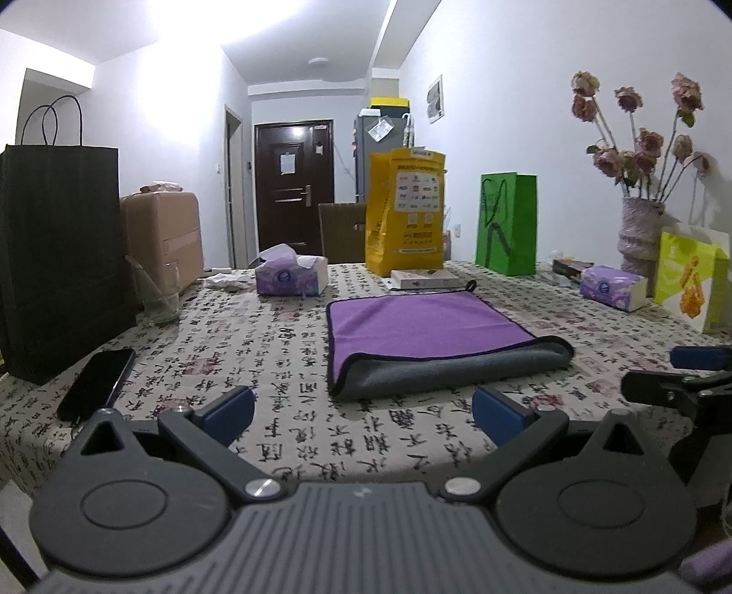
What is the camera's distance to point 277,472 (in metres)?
0.23

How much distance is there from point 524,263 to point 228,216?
364.1cm

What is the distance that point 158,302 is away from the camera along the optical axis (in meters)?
0.53

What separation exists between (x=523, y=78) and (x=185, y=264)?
150.9 centimetres

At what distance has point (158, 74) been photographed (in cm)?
224.4

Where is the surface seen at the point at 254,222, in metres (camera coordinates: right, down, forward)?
(-1.623, -1.213, 4.769)

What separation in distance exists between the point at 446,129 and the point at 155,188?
7.214ft

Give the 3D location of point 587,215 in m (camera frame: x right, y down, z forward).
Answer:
(0.766, -0.308, 0.965)

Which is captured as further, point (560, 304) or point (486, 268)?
point (486, 268)

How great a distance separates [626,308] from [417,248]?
500 millimetres

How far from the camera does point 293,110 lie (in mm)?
4409

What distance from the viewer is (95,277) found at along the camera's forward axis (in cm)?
41.7

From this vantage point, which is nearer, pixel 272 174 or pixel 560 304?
pixel 560 304

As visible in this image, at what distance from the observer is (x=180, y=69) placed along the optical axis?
2.28m

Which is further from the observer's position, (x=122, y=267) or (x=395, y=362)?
(x=122, y=267)

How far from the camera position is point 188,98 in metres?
2.38

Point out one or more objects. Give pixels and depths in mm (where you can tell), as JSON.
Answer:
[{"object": "dark phone", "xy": [98, 384], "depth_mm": 307}, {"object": "yellow bag", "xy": [406, 212], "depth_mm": 767}, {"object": "towel", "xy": [429, 335], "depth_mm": 468}, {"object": "black paper bag", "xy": [60, 257]}, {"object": "tablecloth", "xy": [256, 347], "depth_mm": 446}]

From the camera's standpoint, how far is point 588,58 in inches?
28.60
